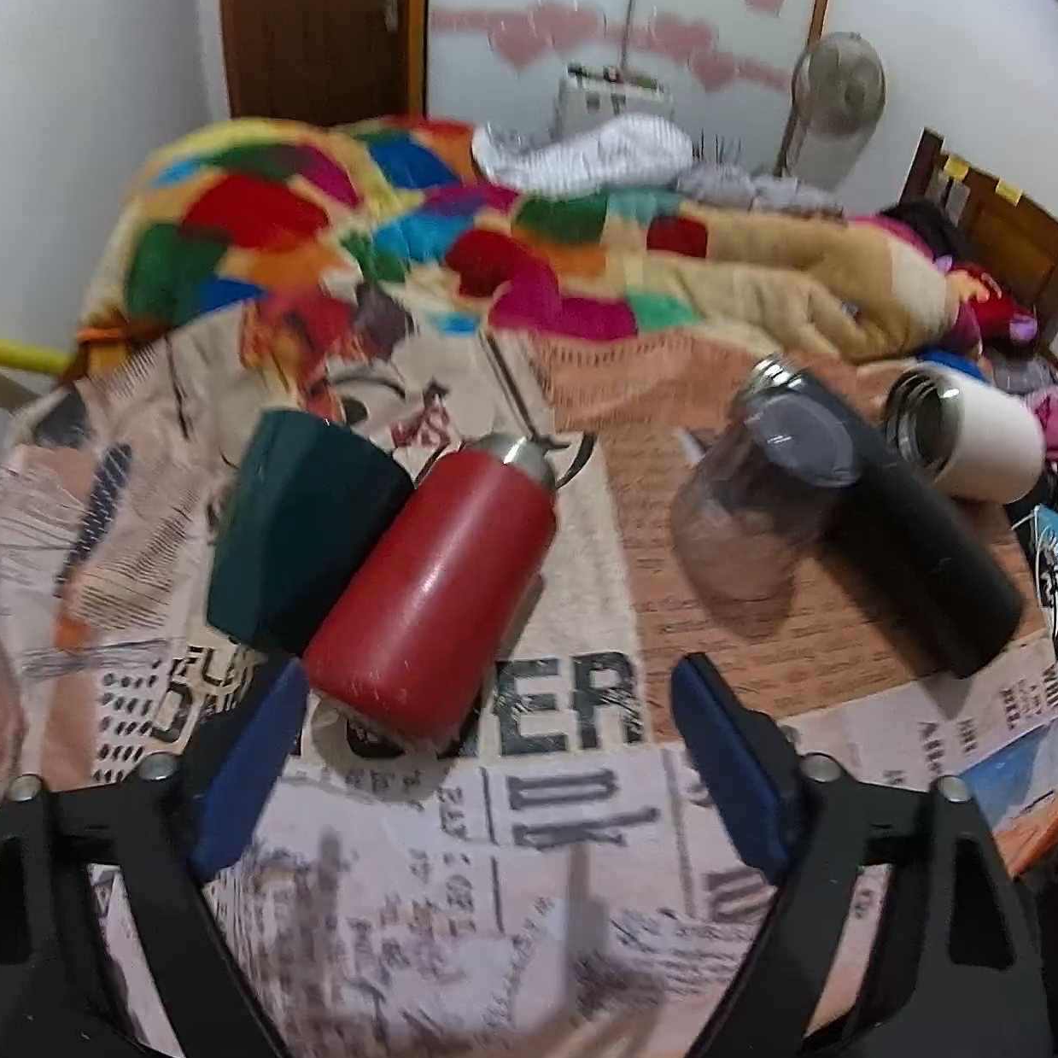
**Ignore everything else; how wide is the red bottle @ 408,642 (m)? Format: JSON**
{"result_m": 0.056}

**How far does the red bottle @ 408,642 lie from the point of view of this shot (m)? Format: JSON**
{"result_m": 0.165}

**The dark green cup @ 313,499 is how far from the camera (m)? Format: JSON**
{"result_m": 0.183}

